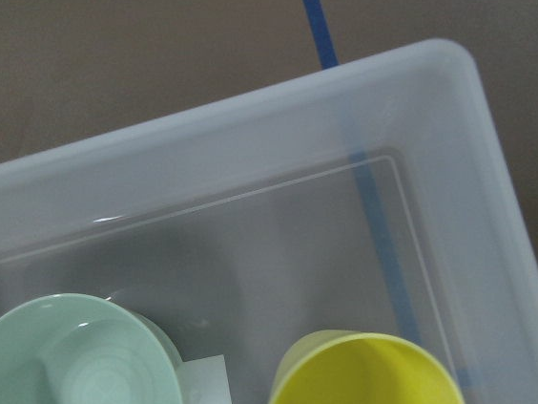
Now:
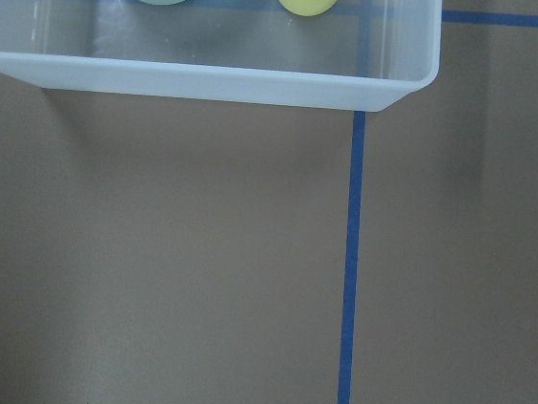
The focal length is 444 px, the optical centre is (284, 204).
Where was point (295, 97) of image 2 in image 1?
out of view
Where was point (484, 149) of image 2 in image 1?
out of view
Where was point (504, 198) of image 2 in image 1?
out of view
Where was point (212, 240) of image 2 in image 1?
out of view
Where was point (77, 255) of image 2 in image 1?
out of view
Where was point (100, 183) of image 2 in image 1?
out of view
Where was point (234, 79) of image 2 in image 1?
out of view
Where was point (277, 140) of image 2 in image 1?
out of view
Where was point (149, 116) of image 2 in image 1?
out of view
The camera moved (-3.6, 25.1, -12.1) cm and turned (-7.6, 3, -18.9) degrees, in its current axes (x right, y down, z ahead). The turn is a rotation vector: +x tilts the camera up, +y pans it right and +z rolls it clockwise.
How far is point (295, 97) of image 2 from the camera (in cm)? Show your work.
In image 1: out of view, so can't triangulate
Estimated depth ~ 33.6 cm
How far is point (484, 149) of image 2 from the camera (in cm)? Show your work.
In image 1: out of view, so can't triangulate
Estimated depth ~ 37.3 cm
